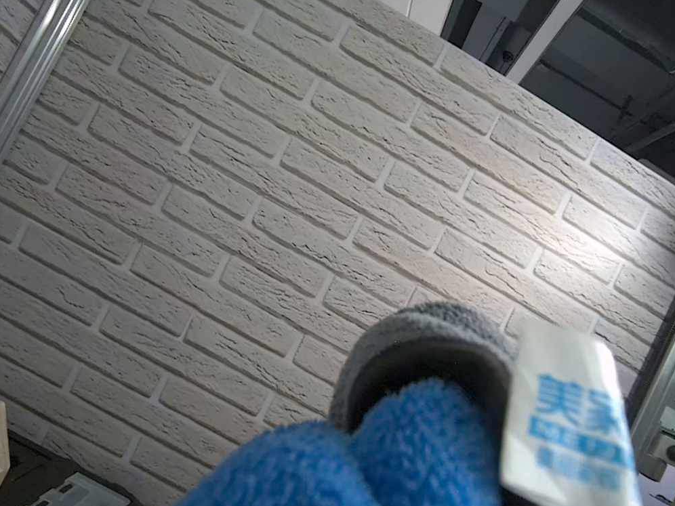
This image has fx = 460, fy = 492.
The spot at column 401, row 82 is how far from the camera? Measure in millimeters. 712mm
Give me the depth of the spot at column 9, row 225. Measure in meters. 0.728m
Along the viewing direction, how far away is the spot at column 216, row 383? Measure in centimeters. 69.0cm
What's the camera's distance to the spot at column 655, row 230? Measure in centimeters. 67.6cm
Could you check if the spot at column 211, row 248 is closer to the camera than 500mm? no
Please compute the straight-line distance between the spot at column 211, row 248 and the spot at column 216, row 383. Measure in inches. 7.5in
